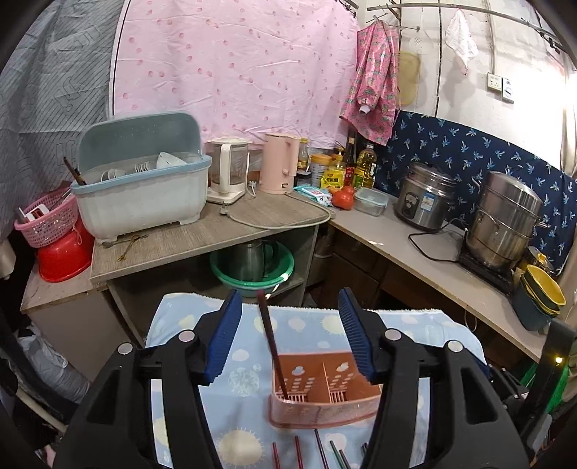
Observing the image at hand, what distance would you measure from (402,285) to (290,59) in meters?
1.05

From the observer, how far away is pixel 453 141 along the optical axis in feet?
2.65

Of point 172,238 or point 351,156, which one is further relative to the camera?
point 351,156

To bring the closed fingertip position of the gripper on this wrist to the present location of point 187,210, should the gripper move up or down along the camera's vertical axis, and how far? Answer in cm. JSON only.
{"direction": "up", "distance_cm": 10.1}

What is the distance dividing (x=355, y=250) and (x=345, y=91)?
2.874 ft

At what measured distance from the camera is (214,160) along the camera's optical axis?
2.392ft

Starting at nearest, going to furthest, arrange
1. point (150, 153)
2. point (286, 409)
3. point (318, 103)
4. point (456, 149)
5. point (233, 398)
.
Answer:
point (286, 409), point (233, 398), point (150, 153), point (456, 149), point (318, 103)

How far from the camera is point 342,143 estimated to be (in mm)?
1167

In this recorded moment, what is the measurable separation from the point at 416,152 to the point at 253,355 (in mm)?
1194

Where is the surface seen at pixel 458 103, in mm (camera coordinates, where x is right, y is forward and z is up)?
(916, 779, 708)

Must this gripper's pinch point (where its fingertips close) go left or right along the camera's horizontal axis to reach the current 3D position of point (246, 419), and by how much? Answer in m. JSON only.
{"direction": "left", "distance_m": 0.063}

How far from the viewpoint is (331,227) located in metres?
0.96

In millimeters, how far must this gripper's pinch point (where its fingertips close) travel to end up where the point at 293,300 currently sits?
963

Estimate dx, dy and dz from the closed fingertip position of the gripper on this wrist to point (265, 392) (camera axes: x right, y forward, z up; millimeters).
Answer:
(-37, 159, -219)

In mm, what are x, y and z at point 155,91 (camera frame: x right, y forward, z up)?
(-451, 532, 482)

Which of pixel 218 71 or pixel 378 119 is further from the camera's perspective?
pixel 378 119

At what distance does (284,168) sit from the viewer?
0.85 meters

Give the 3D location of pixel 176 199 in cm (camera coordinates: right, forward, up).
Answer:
(-29.8, 52.7, 9.3)

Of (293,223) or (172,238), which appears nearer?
(172,238)

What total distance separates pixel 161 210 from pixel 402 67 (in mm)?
1455

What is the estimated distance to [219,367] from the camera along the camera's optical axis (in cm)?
7.3

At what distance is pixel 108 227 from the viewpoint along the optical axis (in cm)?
43.0

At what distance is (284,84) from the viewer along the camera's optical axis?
826 millimetres

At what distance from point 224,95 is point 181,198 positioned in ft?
1.49

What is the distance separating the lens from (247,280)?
84.4cm

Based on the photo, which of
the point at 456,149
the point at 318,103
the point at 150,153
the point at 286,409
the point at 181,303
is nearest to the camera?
the point at 286,409

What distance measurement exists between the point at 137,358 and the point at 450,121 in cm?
128.1
